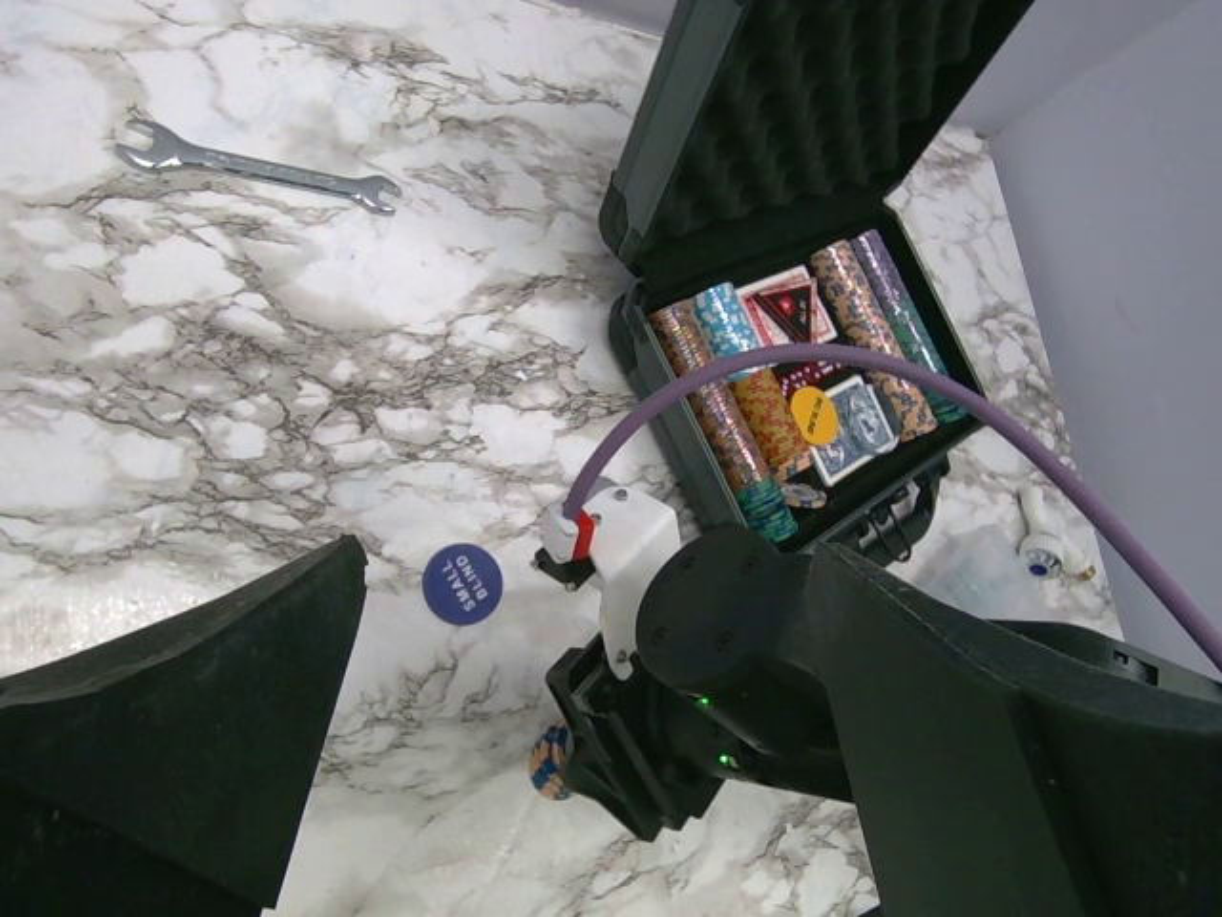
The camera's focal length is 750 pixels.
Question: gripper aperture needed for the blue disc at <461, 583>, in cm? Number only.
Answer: 4.7

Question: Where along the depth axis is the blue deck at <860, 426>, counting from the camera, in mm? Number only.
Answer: 599

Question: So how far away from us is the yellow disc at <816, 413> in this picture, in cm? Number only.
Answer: 58.0

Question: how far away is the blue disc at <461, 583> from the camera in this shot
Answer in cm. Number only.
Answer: 43.9

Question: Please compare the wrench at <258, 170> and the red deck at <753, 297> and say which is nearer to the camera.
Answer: wrench

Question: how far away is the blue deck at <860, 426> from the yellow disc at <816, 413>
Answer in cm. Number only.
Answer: 4.6

